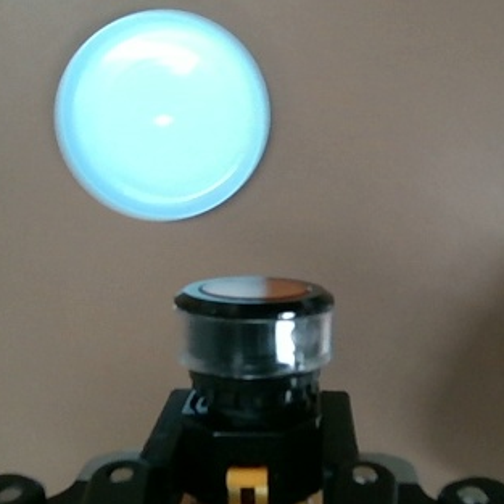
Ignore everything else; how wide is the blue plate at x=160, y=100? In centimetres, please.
Approx. 18.9 centimetres
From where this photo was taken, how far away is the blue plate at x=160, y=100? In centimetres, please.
Approx. 56.9 centimetres
